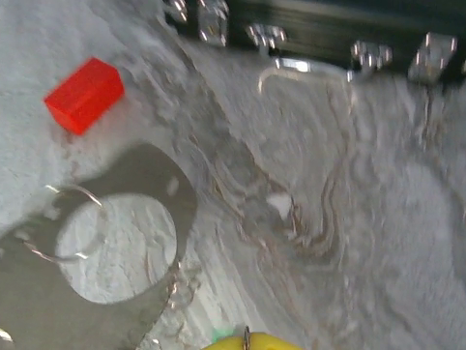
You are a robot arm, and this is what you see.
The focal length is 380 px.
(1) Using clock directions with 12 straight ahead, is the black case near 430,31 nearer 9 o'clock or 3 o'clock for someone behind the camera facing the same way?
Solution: 3 o'clock
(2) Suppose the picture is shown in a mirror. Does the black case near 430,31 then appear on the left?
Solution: yes
